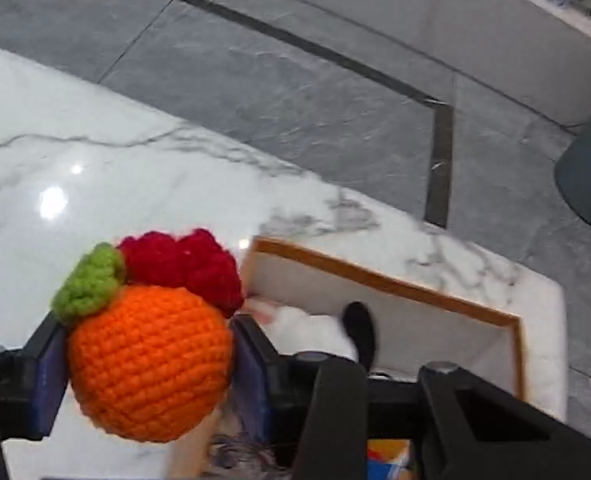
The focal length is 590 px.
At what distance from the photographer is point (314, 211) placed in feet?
1.876

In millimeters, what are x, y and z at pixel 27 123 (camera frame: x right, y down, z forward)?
(-249, -109, 513)

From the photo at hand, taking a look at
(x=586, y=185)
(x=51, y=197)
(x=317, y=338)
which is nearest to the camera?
(x=317, y=338)

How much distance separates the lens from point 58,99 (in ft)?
1.791

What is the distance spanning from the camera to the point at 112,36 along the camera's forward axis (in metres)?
1.258

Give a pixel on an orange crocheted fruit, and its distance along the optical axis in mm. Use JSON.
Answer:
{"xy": [152, 363], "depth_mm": 110}

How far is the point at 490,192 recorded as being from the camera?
136.3 centimetres

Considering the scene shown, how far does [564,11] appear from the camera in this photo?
147.9cm

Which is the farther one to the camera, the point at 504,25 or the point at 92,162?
the point at 504,25

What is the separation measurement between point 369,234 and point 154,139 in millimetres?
228

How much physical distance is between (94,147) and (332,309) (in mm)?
271

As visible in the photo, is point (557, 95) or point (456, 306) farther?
point (557, 95)

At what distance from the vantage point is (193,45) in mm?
1325

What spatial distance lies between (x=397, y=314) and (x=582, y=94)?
1468 millimetres

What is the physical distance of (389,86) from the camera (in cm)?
148.1

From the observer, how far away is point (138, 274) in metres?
0.120

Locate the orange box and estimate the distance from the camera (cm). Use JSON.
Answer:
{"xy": [404, 287], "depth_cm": 40.7}

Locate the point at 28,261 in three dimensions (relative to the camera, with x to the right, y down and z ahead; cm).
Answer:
(-20.5, 1.9, 42.9)

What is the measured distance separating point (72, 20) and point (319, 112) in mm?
613
